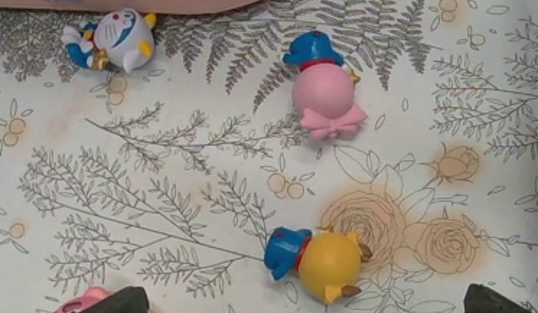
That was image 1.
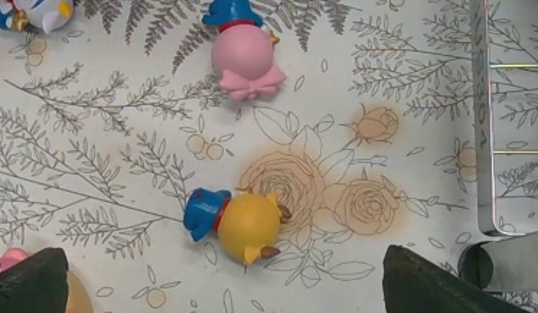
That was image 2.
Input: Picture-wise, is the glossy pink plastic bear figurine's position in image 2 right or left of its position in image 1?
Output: left
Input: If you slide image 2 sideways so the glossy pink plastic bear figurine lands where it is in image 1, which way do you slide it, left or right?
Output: right
